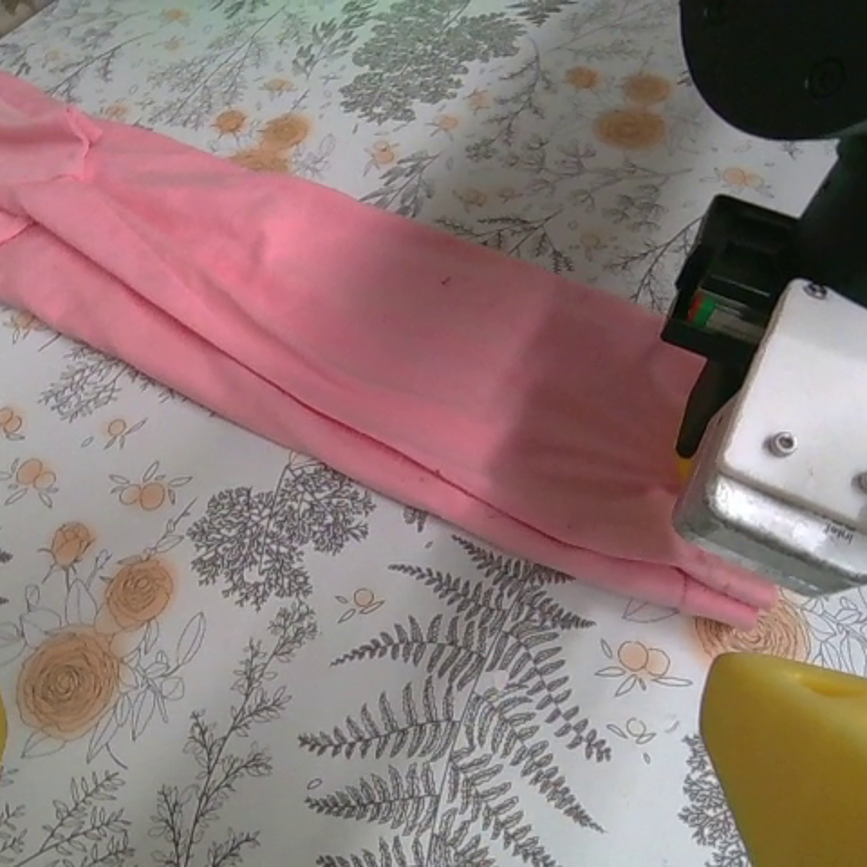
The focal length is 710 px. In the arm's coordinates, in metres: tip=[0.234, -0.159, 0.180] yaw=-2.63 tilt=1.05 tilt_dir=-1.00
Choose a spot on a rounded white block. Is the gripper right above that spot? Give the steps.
Rounded white block: at (801, 461)
Going straight down, the gripper lands at: (401, 819)
Gap right in the image: about 0.100 m
Gap up in the image: about 0.059 m
Image right, in the arm's axes = (cos(yaw), sin(yaw)) = (cos(-2.63), sin(-2.63)) = (-0.872, -0.490)
Image up, in the arm's axes = (-sin(yaw), cos(yaw)) = (0.490, -0.872)
Move = gap right * image right + gap up * image up = 0.100 * (-0.872, -0.490) + 0.059 * (0.490, -0.872) = (-0.058, -0.100) m
Goal = tip + move = (0.234, -0.159) + (-0.058, -0.100) = (0.176, -0.259) m
Distance to move = sqrt((-0.058)^2 + (-0.100)^2) = 0.116 m
Lined up (within 0.02 m)? 0.116 >= 0.02, so no
